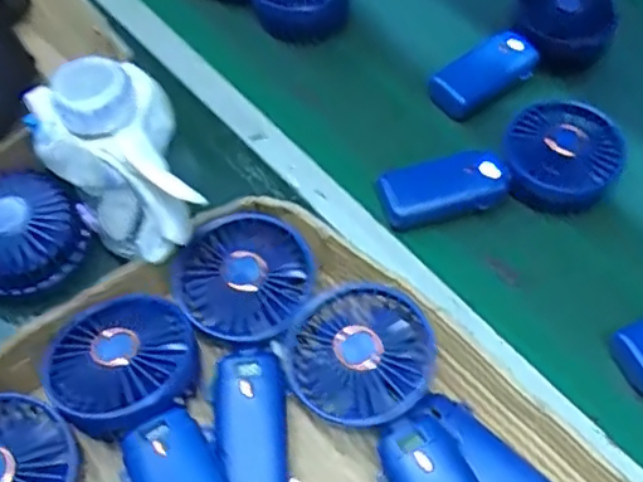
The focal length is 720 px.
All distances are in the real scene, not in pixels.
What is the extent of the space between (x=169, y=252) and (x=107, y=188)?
0.185 feet

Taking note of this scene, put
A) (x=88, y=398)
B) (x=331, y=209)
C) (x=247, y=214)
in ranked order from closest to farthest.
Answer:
1. (x=88, y=398)
2. (x=247, y=214)
3. (x=331, y=209)

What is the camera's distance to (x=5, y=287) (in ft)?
1.589

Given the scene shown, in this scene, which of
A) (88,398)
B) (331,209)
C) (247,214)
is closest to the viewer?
(88,398)

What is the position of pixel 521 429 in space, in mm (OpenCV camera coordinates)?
(121, 115, 432)

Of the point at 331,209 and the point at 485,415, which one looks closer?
the point at 485,415

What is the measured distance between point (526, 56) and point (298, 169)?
22.3 cm

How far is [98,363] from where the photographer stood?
0.416 m

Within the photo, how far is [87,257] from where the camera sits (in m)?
0.499

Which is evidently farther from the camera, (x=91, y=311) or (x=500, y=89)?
(x=500, y=89)

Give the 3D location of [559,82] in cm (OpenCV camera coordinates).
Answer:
(21.3, -14.2, 65.0)

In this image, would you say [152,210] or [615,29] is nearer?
[152,210]

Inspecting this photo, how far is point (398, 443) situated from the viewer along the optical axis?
404 mm

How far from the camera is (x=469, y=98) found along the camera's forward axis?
23.10 inches

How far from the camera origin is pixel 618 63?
2.055 ft

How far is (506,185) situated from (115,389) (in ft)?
1.015

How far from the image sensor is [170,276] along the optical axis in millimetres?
462

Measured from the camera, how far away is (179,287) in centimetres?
46.1

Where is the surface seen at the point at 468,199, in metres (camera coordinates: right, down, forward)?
(0.109, -0.030, 0.533)

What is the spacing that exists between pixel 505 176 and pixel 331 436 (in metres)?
0.235

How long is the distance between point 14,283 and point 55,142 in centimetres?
12.4

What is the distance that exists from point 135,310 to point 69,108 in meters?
0.126

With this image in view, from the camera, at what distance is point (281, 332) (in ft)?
1.468
